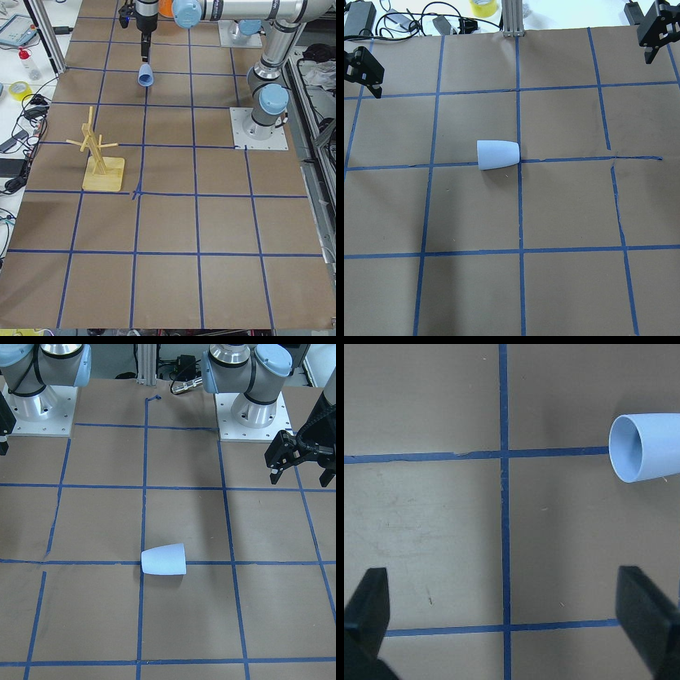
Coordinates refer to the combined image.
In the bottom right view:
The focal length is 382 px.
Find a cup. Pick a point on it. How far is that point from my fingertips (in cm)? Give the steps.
Where the fingertips would meet: at (502, 575), depth ≈ 15.9 cm
Cup: at (667, 446), depth ≈ 40.8 cm
Forward = object depth - fingertip depth = 40.8 - 15.9 = 24.9 cm
Right of the fingertips ≈ 19.5 cm
Down from the fingertips ≈ -7.8 cm
Total distance = sqrt(forward^2 + right^2 + down^2) = sqrt(24.9^2 + 19.5^2 + (-7.8)^2) = 32.6 cm
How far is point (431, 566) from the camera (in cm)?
50.1
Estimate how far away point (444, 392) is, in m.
0.462
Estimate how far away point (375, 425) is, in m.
0.467
